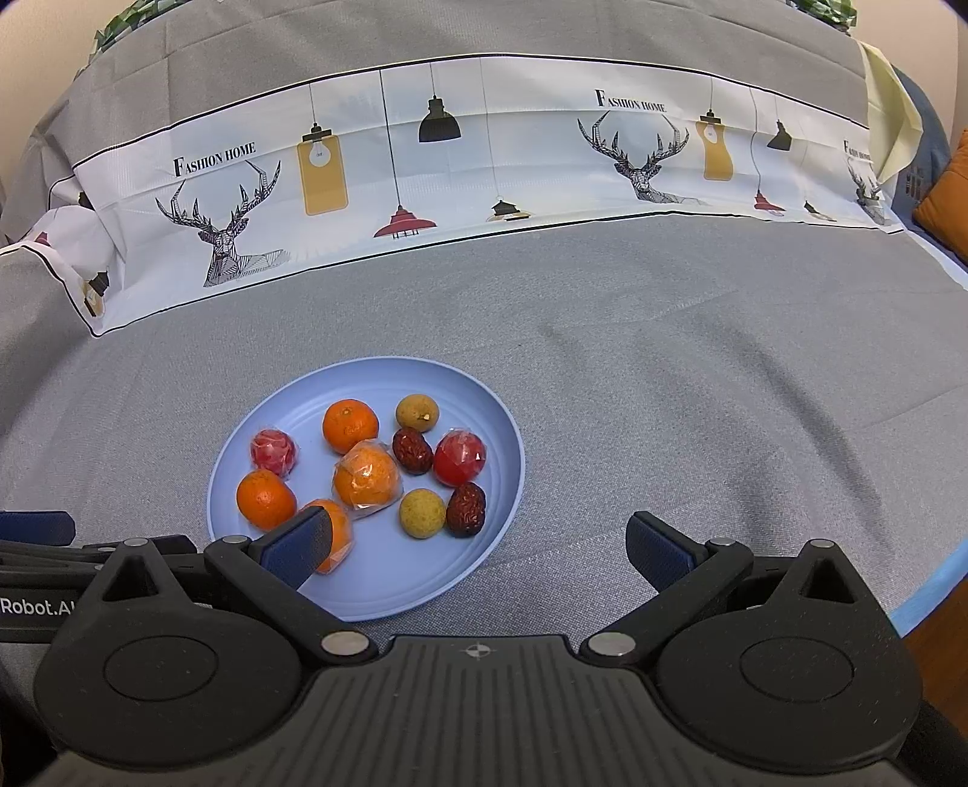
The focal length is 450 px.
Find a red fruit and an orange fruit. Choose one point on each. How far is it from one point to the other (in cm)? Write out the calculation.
Red fruit: at (461, 454), depth ≈ 25.6 cm
Orange fruit: at (264, 498), depth ≈ 23.0 cm
Gap across the image ≈ 11.4 cm
Depth gap = 25.6 − 23.0 = 2.6 cm
Total distance = √(gap across the image² + depth gap²) = √(11.4² + 2.6²) = 11.7 cm
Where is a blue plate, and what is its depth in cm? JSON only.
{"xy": [391, 572], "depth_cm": 22.8}
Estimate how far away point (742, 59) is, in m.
0.50
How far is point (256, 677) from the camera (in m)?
0.05
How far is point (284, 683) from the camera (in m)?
0.05
